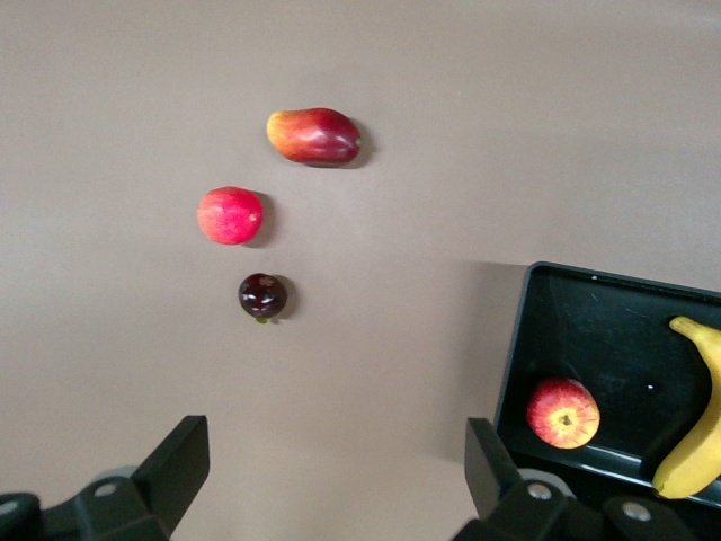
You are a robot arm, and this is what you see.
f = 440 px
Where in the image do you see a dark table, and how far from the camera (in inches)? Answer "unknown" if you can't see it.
unknown

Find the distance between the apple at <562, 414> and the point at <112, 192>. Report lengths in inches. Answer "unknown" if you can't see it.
26.7

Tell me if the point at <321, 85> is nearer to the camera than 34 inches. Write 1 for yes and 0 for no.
1

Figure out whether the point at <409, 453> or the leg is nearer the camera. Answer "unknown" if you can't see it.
unknown

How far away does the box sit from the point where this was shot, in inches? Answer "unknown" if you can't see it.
20.0

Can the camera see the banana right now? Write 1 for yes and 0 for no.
1

